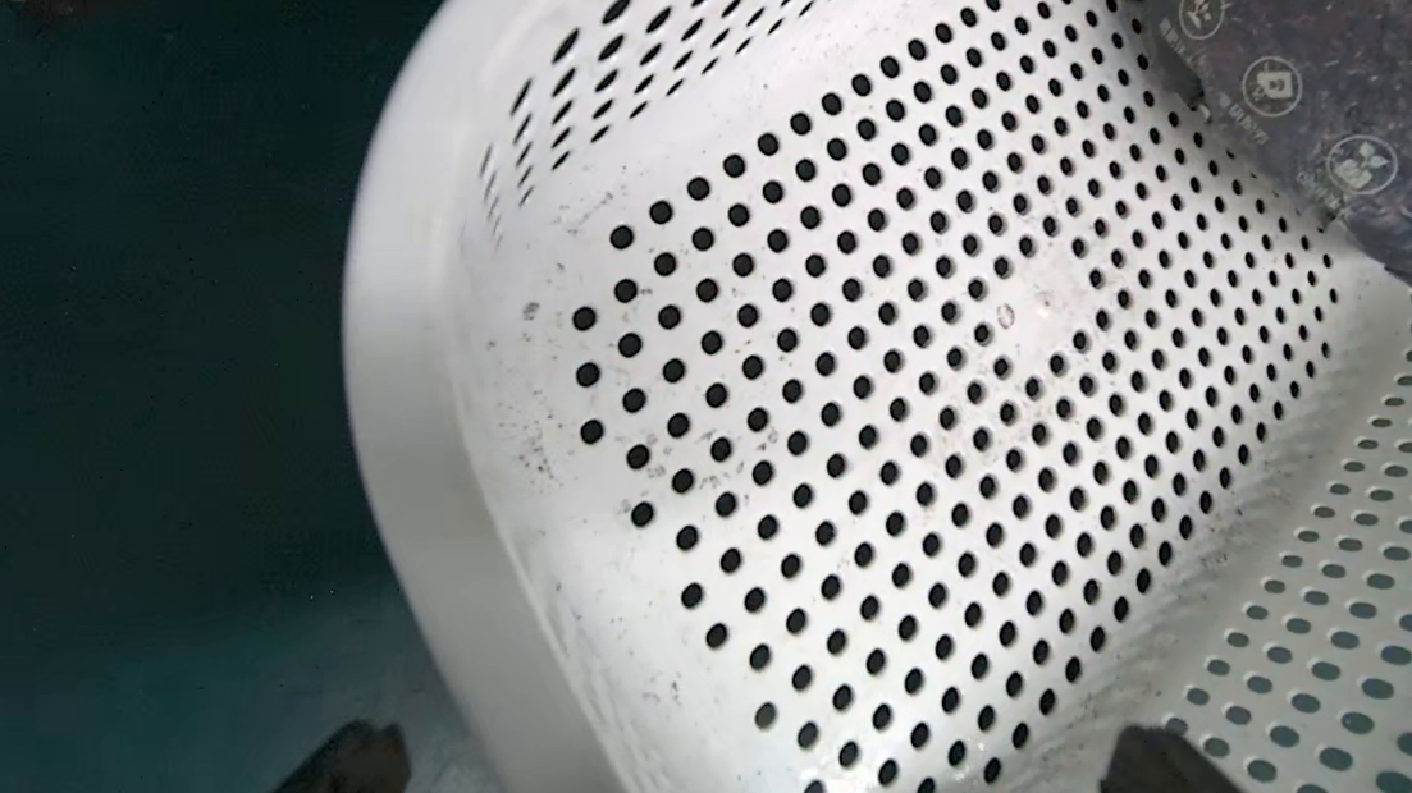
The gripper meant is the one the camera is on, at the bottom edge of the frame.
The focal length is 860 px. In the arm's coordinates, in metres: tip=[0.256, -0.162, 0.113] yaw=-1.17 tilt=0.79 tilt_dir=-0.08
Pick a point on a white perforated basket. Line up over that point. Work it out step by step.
White perforated basket: at (401, 345)
Where the gripper would land: (568, 644)
Offset right in the picture ≈ -0.038 m
Offset up in the picture ≈ 0.046 m
Picture right, in the arm's axes = (cos(yaw), sin(yaw)) = (cos(-1.17), sin(-1.17)) = (0.390, -0.921)
Picture up, in the arm's axes = (-sin(yaw), cos(yaw)) = (0.921, 0.390)
Move = offset right * picture right + offset up * picture up = -0.038 * (0.390, -0.921) + 0.046 * (0.921, 0.390) = (0.028, 0.053) m
New position = tip + move = (0.256, -0.162) + (0.028, 0.053) = (0.284, -0.109) m
Length of the move = sqrt(0.028^2 + 0.053^2) = 0.060 m
Lined up before the move (within 0.02 m)? 0.060 >= 0.02, so no
